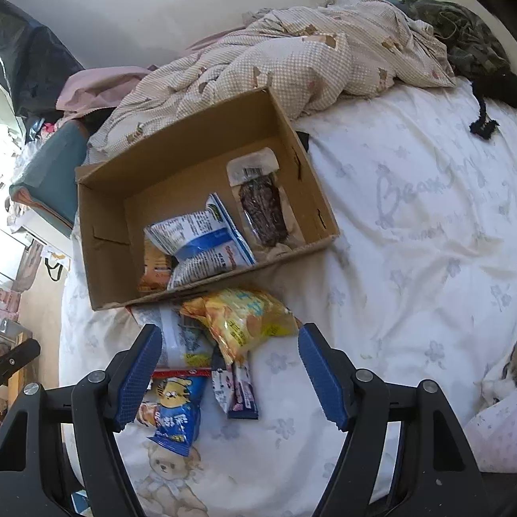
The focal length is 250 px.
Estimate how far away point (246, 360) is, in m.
0.24
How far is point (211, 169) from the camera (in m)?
0.33
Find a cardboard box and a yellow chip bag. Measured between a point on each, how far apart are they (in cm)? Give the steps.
Cardboard box: pixel (164, 176), depth ≈ 34.8 cm
Yellow chip bag: pixel (240, 318), depth ≈ 20.4 cm
Gap across the image ≈ 20.9 cm
Depth gap = 34.8 - 20.4 = 14.4 cm
Total distance = √(gap across the image² + depth gap²) = √(20.9² + 14.4²) = 25.4 cm
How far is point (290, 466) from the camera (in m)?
0.17
